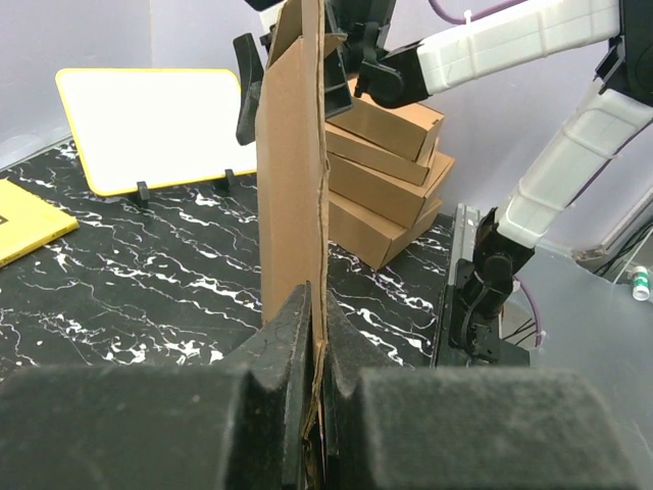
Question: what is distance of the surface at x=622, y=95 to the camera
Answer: 38cm

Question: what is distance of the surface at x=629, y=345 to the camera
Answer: 62cm

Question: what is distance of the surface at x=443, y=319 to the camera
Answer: 58cm

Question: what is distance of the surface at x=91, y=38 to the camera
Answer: 72cm

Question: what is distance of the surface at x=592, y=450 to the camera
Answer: 3cm

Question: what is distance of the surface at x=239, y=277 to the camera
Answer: 56cm

